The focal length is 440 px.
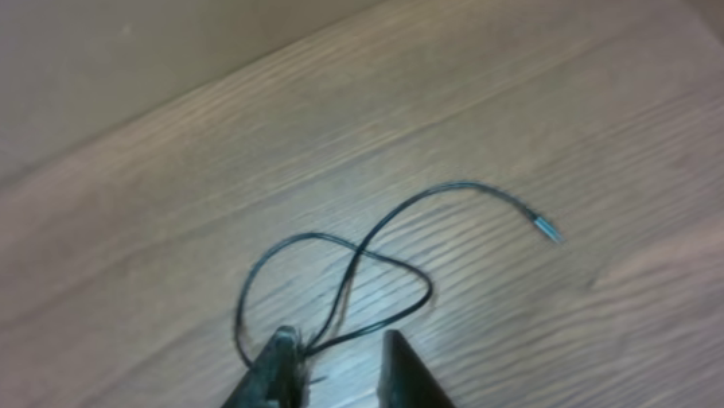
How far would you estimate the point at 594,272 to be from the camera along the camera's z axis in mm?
392

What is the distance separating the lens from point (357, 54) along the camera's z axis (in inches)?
19.20

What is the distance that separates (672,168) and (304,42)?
39.9 centimetres

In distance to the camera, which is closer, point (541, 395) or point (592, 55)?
point (541, 395)

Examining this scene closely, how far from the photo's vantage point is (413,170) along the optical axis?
44.0 centimetres

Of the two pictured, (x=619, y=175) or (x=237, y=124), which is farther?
(x=237, y=124)

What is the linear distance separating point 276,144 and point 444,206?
18.9cm

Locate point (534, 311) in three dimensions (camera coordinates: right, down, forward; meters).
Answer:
(0.151, 0.094, 0.389)

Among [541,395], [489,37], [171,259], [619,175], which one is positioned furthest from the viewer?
[489,37]

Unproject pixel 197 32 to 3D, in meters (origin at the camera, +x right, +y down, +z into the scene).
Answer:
(-0.170, -0.177, 0.439)

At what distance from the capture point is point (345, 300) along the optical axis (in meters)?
0.411

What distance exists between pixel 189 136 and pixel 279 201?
0.137 meters

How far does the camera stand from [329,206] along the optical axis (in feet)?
1.442

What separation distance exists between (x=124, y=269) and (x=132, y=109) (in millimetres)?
184

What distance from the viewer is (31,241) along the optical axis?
1.540ft

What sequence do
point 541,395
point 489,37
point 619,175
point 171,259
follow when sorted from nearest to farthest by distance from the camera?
point 541,395
point 619,175
point 171,259
point 489,37

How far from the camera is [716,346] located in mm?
365

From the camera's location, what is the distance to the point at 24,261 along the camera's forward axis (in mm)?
463

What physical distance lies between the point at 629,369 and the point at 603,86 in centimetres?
26.6

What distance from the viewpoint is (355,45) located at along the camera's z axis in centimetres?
49.2

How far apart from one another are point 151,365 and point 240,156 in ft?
0.733

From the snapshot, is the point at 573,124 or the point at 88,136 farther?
the point at 88,136

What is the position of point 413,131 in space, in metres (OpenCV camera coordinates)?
(0.053, -0.075, 0.452)
